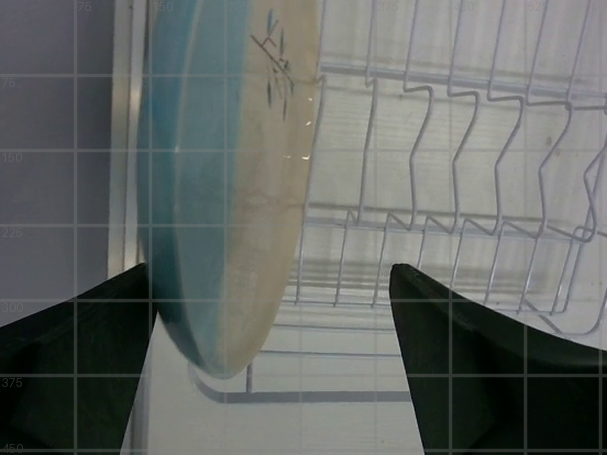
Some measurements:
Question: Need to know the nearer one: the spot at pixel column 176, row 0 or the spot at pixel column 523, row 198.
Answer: spot at pixel column 176, row 0

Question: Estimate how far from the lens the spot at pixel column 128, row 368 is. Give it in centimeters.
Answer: 12.1

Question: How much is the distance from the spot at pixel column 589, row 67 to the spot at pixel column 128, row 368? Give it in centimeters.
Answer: 37.5

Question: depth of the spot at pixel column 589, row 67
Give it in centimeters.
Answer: 32.9

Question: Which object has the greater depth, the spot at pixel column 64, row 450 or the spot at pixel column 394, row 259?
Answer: spot at pixel column 394, row 259

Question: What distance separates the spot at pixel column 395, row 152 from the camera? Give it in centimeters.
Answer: 32.5

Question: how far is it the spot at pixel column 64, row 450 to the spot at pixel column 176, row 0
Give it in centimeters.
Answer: 11.0

